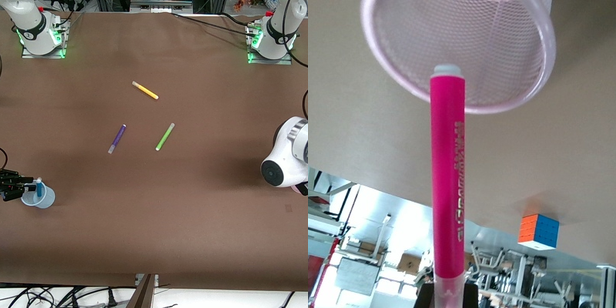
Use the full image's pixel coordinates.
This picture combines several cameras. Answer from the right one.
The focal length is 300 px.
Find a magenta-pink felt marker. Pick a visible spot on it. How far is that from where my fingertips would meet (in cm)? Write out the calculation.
Where the fingertips would meet: pixel (448, 301), depth ≈ 16.4 cm
Magenta-pink felt marker: pixel (448, 193), depth ≈ 12.9 cm
Ahead = object depth - fingertip depth = 12.9 - 16.4 = -3.5 cm
Right of the fingertips ≈ 0.2 cm
Down from the fingertips ≈ -6.0 cm
Total distance = sqrt(ahead^2 + right^2 + down^2) = sqrt((-3.5)^2 + 0.2^2 + (-6.0)^2) = 6.9 cm
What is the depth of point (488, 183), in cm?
54.8
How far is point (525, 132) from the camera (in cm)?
36.4
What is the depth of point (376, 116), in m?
0.404
